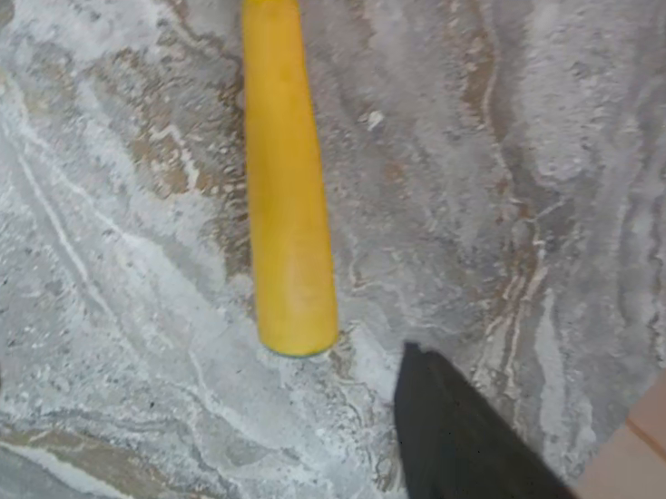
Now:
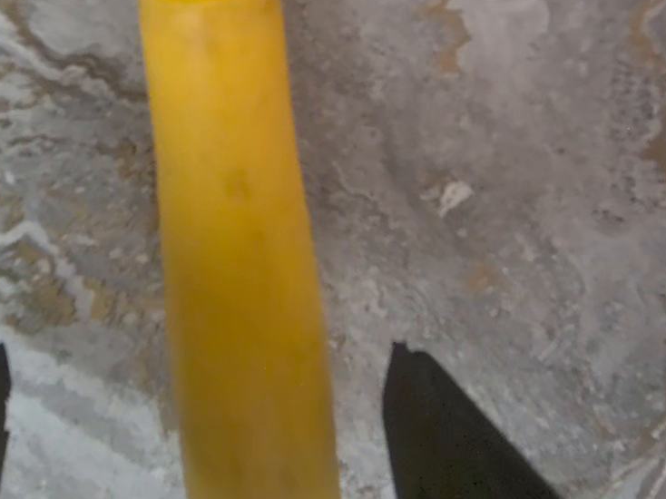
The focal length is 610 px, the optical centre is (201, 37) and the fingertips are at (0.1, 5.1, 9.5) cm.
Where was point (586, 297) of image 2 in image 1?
[449, 187]
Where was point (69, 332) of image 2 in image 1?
[183, 198]
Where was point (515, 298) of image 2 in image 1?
[412, 187]
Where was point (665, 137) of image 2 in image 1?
[471, 89]
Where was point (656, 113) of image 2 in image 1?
[464, 76]
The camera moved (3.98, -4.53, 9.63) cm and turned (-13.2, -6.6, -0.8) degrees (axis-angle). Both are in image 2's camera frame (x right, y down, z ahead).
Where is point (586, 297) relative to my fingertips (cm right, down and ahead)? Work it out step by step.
Same point in image 1: (449, 187)
Lens distortion: small
Corrected for the turn = (449, 187) rotated by (13.2, 6.6, 0.8) degrees = (525, 52)
Shift in y = 52 − 297 = -245 px
Pixels from centre = 52 − 37 = 15 px
Depth = (focal length × move down − pixels from centre × move ahead) ÷ shift = (610 × (-4.53) − 15 × 9.63) ÷ (-245) = (-2763.3 − 144.45) ÷ (-245) = -2907.75 ÷ (-245) = 11.9 cm
Right of the camera ≈ 7.6 cm
Down from the camera ≈ 4.7 cm
From the fingertips = (right, down, depth) − fingertips = (7.6, 4.7, 11.9) − (0.1, 5.1, 9.5) = (7.5, -0.4, 2.4) cm
Is that point where the fingertips would close? no
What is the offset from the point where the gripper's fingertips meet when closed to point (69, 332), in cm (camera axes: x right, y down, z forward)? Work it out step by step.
Same point in image 1: (183, 198)
Lens distortion: small
Corrected for the turn = (183, 198) rotated by (13.2, 6.6, 0.8) degrees = (252, 54)
Shift in y = 54 − 332 = -278 px
Pixels from centre = 54 − 37 = 17 px
Depth = (focal length × move down − pixels from centre × move ahead) ÷ shift = (610 × (-4.53) − 17 × 9.63) ÷ (-278) = (-2763.3 − 163.71) ÷ (-278) = -2927.01 ÷ (-278) = 10.5 cm
Right of the camera ≈ -2.3 cm
Down from the camera ≈ 4.7 cm
From the fingertips = (right, down, depth) − fingertips = (-2.3, 4.7, 10.5) − (0.1, 5.1, 9.5) = (-2.4, -0.4, 1.0) cm
Is that point where the fingertips would close? maybe
